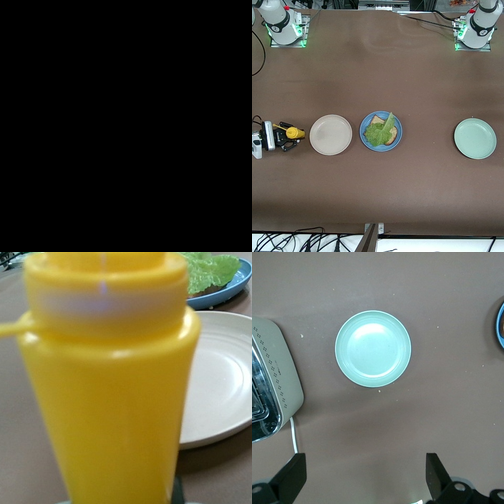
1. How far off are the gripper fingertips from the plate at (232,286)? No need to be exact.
About 29 cm.
